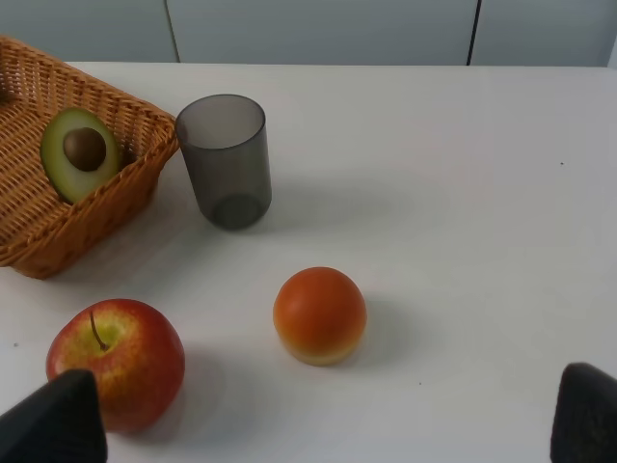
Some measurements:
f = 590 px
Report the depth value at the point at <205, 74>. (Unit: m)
About 0.666 meters from the camera.
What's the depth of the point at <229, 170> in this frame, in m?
Looks like 0.452 meters.
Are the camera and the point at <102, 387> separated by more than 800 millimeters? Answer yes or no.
No
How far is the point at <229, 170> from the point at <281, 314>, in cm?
I'd say 12.2 centimeters.
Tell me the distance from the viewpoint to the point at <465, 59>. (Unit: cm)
Estimated at 82.6 centimeters.
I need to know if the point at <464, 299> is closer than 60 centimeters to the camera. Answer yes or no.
Yes
